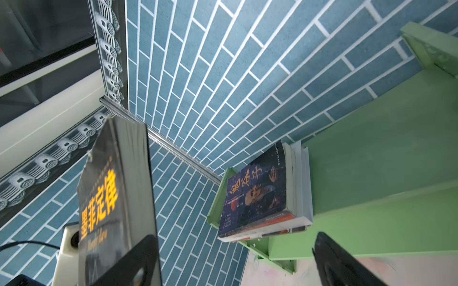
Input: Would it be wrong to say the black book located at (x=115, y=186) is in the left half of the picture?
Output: no
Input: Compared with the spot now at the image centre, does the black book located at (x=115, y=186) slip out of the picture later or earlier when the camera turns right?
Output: earlier
